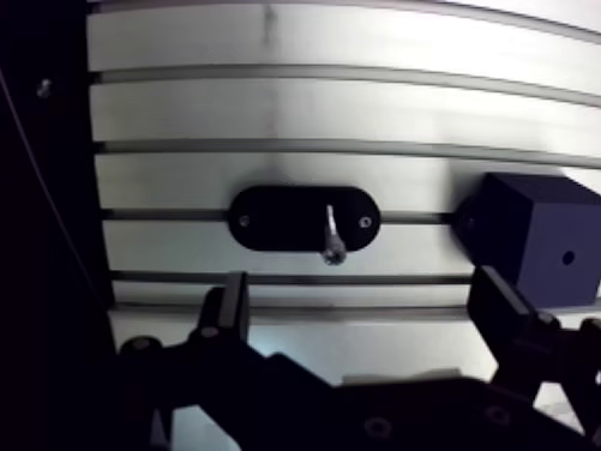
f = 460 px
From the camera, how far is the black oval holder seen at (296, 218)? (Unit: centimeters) It's about 30.5 centimetres away.
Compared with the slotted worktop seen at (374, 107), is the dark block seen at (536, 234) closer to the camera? Yes
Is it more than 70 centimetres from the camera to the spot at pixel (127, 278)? No
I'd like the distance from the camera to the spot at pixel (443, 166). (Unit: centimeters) That's 31.3 centimetres.
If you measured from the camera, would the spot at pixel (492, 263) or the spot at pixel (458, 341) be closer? It's the spot at pixel (492, 263).
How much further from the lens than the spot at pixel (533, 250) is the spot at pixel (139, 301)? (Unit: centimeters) 8.2 centimetres.
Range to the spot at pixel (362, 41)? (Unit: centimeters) I'd say 28.1 centimetres.
